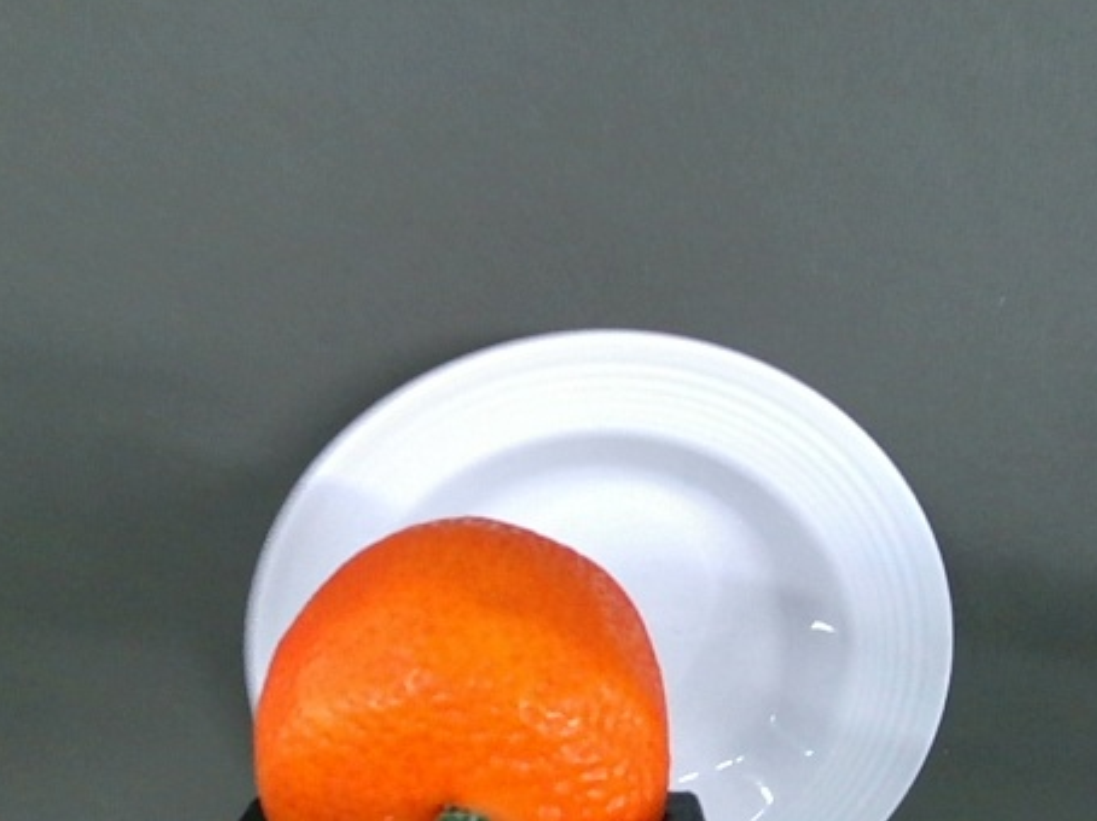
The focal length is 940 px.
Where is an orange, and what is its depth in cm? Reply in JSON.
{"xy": [462, 720], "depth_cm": 13.2}
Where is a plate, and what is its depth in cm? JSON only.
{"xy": [767, 539], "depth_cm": 30.4}
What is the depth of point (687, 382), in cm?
27.6
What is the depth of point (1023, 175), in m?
0.28
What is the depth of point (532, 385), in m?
0.27
